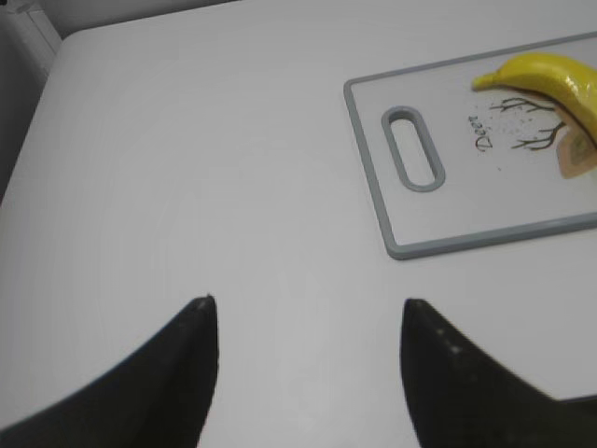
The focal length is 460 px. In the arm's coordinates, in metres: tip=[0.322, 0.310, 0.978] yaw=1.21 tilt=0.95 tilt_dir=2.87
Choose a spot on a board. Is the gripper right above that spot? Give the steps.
Board: pixel (373, 168)
Spot straight below the gripper: (340, 444)
Gap right in the image ≈ 0.039 m
Gap up in the image ≈ 0.228 m
Image right, in the arm's axes = (cos(yaw), sin(yaw)) = (cos(1.21), sin(1.21)) = (0.353, 0.936)
Image up, in the arm's axes = (-sin(yaw), cos(yaw)) = (-0.936, 0.353)
Move = gap right · image right + gap up · image up = 0.039 · (0.353, 0.936) + 0.228 · (-0.936, 0.353) = (-0.200, 0.117) m
Goal = tip + move = (0.322, 0.310) + (-0.200, 0.117) = (0.122, 0.427) m
Distance to move = √((-0.200)² + 0.117²) = 0.232 m
Lined up (within 0.02 m)? 0.232 ≥ 0.02, so no
